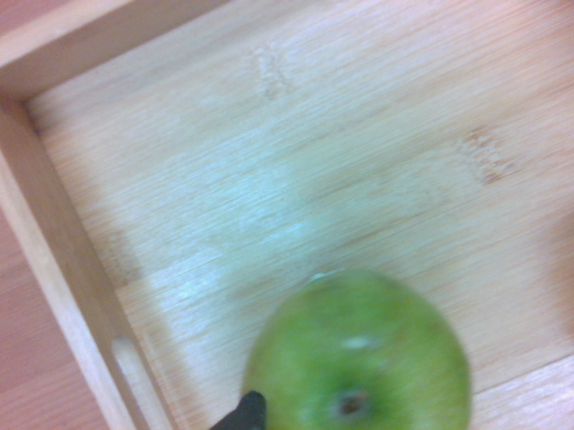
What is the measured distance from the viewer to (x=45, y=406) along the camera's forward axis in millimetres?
204

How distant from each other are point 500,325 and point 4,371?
181 millimetres

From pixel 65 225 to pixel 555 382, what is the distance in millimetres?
181

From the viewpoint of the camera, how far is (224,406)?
0.200m

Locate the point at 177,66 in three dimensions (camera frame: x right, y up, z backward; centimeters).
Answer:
(-4.0, 5.1, -19.6)

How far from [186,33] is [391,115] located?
0.079 m

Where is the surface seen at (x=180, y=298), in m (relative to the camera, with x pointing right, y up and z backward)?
(-0.039, -0.033, -0.200)

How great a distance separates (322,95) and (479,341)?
4.11 inches

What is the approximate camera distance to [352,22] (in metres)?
0.196

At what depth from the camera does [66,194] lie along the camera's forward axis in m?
0.198

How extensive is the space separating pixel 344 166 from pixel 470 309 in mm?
68

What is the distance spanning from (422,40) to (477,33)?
0.064 feet

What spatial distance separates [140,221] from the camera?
19.9 centimetres

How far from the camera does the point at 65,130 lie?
19.8 centimetres

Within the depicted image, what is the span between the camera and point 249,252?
7.80 inches

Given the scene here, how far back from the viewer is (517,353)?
0.195m

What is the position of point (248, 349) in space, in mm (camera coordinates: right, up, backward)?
(-14, -51, -199)

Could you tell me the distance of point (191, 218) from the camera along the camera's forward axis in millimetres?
199
